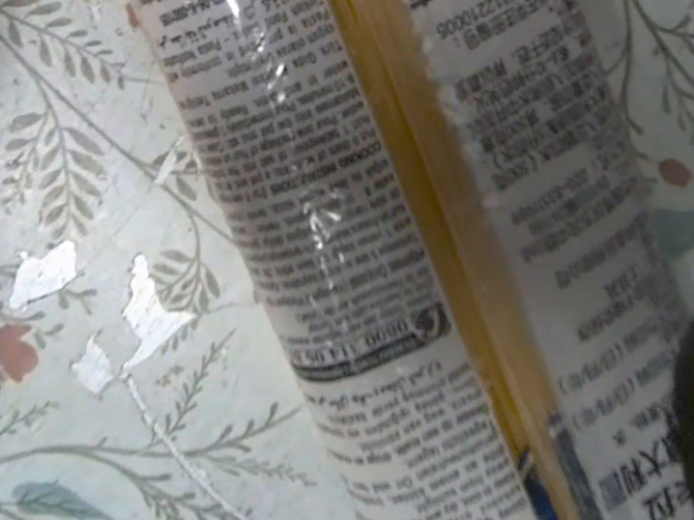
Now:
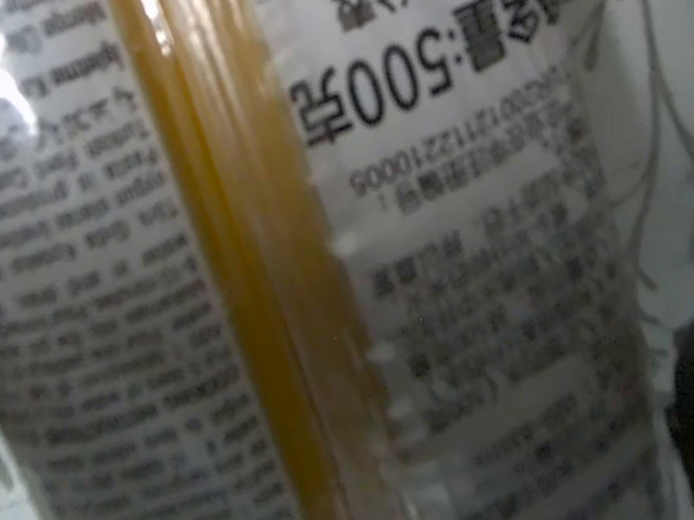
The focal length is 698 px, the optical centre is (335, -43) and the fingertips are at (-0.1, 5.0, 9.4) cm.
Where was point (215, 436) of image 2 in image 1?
[369, 184]
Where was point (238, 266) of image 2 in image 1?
[375, 77]
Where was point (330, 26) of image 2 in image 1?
out of view
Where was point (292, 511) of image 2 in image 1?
[417, 235]
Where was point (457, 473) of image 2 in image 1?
[516, 217]
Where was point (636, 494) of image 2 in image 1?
[635, 244]
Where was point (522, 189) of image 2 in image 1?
[539, 35]
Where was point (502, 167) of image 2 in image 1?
[525, 21]
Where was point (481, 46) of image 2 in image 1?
out of view
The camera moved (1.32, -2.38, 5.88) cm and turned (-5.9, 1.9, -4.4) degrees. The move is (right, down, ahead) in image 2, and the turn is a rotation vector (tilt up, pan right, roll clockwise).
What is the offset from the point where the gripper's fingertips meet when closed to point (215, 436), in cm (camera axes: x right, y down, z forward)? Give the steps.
Match in image 1: (369, 184)
Lens distortion: small
With the camera's turn undone = (369, 184) rotated by (5.9, -1.9, 4.4) degrees = (331, 108)
Disparity in y = 108 - 436 = -328 px
Pixels from centre = 108 - (-43) = 151 px
Depth = (focal length * move down - pixels from centre * move ahead) / disparity = (698 * (-2.38) - 151 * 5.88) / (-328) = (-1661.24 - 887.88) / (-328) = -2549.12 / (-328) = 7.8 cm
Right of the camera ~ -1.3 cm
Down from the camera ~ 5.0 cm
Offset = (right, down, depth) - fingertips = (-1.3, 5.0, 7.8) - (-0.1, 5.0, 9.4) = (-1.2, 0.0, -1.6) cm
Is that point where the fingertips would close? yes
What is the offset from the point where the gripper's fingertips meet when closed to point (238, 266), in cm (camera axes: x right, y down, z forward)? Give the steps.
Match in image 1: (375, 77)
Lens distortion: small
With the camera's turn undone = (375, 77) rotated by (5.9, -1.9, 4.4) degrees = (345, 6)
Disparity in y = 6 - 266 = -260 px
Pixels from centre = 6 - (-43) = 49 px
Depth = (focal length * move down - pixels from centre * move ahead) / disparity = (698 * (-2.38) - 49 * 5.88) / (-260) = (-1661.24 - 288.12) / (-260) = -1949.36 / (-260) = 7.5 cm
Right of the camera ~ -1.0 cm
Down from the camera ~ 3.1 cm
Offset = (right, down, depth) - fingertips = (-1.0, 3.1, 7.5) - (-0.1, 5.0, 9.4) = (-0.9, -1.9, -1.9) cm
Is that point where the fingertips would close? no
